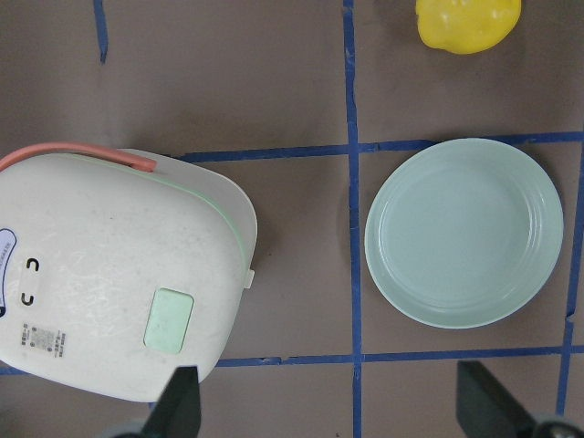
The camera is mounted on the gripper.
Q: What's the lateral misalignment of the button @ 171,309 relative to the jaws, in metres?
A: Left: 0.094 metres
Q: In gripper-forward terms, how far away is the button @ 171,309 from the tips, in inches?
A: 4.7 inches
